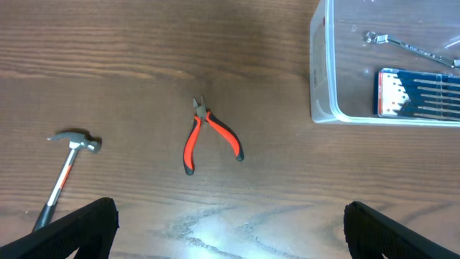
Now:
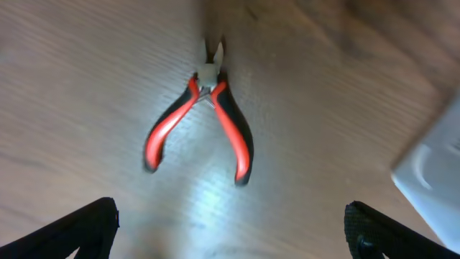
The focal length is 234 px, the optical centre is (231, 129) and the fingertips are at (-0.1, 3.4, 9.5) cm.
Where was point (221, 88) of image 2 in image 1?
[209, 113]
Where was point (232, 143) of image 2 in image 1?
[226, 138]
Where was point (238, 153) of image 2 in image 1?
[231, 142]
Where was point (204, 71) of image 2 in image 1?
[198, 110]
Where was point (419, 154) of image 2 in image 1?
[316, 103]
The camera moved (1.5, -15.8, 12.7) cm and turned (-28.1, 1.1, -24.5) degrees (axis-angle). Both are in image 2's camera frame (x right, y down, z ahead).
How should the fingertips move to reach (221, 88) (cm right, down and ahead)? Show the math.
In image 1: (209, 113)
Lens distortion: small
Corrected for the turn = (209, 113) rotated by (28.1, -1.1, 24.5) degrees = (238, -24)
Shift in y = -24 - 88 = -112 px
Pixels from centre = -24 - 129 = -153 px
Depth = (focal length * move down - pixels from centre * move ahead) / shift = (234 * (-15.8) - (-153) * 12.7) / (-112) = (-3697.2 - (-1943.1)) / (-112) = -1754.1 / (-112) = 15.7 cm
Right of the camera = (x - centre x) * depth / focal length = (221 - 231) * 15.7 / 234 = -0.7 cm
Down from the camera = (y - centre y) * depth / focal length = (88 - 129) * 15.7 / 234 = -2.8 cm
Offset = (right, down, depth) - fingertips = (-0.7, -2.8, 15.7) - (-0.1, 3.4, 9.5) = (-0.6, -6.2, 6.2) cm
Between the fingers? no
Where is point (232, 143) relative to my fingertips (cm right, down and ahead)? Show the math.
In image 1: (226, 138)
Lens distortion: small
Corrected for the turn = (226, 138) rotated by (28.1, -1.1, 24.5) degrees = (244, 15)
Shift in y = 15 - 143 = -128 px
Pixels from centre = 15 - 129 = -114 px
Depth = (focal length * move down - pixels from centre * move ahead) / shift = (234 * (-15.8) - (-114) * 12.7) / (-128) = (-3697.2 - (-1447.8)) / (-128) = -2249.4 / (-128) = 17.6 cm
Right of the camera = (x - centre x) * depth / focal length = (232 - 231) * 17.6 / 234 = 0.1 cm
Down from the camera = (y - centre y) * depth / focal length = (143 - 129) * 17.6 / 234 = 1.1 cm
Offset = (right, down, depth) - fingertips = (0.1, 1.1, 17.6) - (-0.1, 3.4, 9.5) = (0.2, -2.3, 8.1) cm
Between the fingers? no
